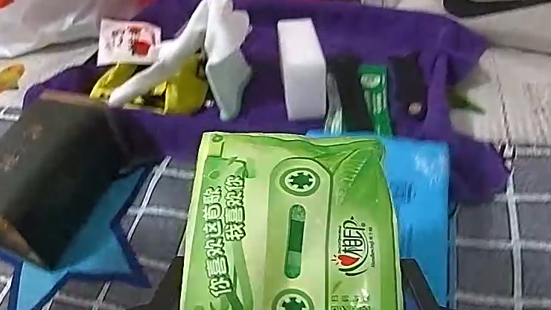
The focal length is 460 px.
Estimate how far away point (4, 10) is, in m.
0.452
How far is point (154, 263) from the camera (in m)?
0.284
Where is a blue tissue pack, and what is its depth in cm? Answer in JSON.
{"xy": [424, 189], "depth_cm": 23.4}
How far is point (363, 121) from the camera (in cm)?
35.2
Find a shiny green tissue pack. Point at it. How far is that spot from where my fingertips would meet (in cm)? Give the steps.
Where the fingertips would meet: pixel (297, 276), depth ≈ 12.9 cm
Shiny green tissue pack: pixel (293, 264), depth ≈ 10.4 cm
Forward = object depth - fingertip depth = 10.4 - 12.9 = -2.5 cm
Right of the fingertips ≈ -0.1 cm
Down from the fingertips ≈ -1.0 cm
Total distance = sqrt(forward^2 + right^2 + down^2) = sqrt((-2.5)^2 + (-0.1)^2 + (-1.0)^2) = 2.7 cm
